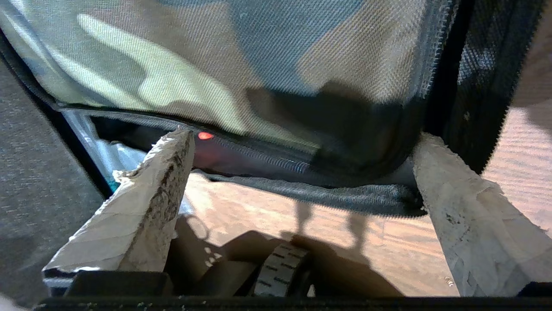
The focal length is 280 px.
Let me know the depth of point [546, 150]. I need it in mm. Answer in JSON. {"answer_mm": 244}
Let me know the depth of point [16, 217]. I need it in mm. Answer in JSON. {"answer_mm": 480}
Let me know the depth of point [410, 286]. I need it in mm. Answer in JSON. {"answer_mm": 440}
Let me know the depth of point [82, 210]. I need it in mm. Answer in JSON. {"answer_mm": 573}
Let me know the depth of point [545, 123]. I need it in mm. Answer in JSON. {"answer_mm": 233}
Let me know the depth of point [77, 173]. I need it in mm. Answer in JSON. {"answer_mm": 556}
